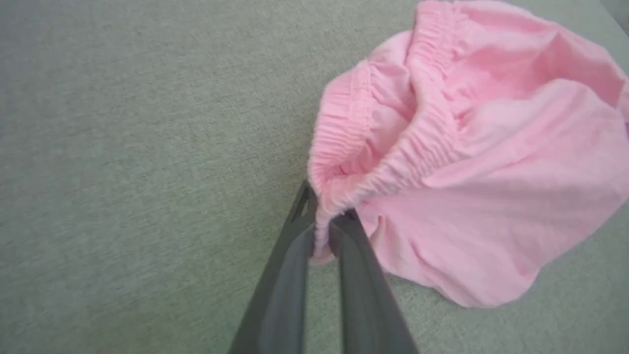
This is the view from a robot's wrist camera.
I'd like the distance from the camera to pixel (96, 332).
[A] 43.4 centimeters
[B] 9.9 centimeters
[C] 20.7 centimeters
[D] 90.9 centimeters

B

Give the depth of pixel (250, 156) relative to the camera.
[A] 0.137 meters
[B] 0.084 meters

A

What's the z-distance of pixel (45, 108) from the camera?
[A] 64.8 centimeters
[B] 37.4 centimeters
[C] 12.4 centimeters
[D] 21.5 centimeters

C

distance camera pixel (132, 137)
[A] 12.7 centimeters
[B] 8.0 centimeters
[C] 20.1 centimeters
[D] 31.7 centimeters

A

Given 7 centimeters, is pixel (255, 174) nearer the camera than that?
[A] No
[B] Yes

A

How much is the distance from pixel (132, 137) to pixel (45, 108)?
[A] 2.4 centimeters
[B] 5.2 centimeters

B

